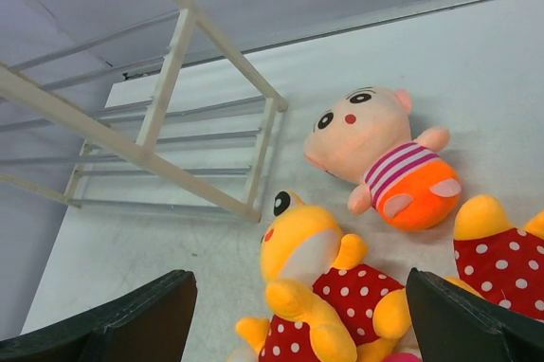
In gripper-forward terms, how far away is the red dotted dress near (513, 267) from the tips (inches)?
Still 3.0 in.
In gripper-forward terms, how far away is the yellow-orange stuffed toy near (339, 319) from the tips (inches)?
Still 2.7 in.
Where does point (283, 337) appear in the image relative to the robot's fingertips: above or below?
Point (283, 337) appears below the robot's fingertips in the image.
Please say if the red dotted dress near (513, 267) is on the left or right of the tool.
Right, I think.
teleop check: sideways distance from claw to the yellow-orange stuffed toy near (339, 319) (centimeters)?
My estimate is 3.7 cm right.
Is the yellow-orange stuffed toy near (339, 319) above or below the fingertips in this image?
The yellow-orange stuffed toy near (339, 319) appears below the fingertips in the image.
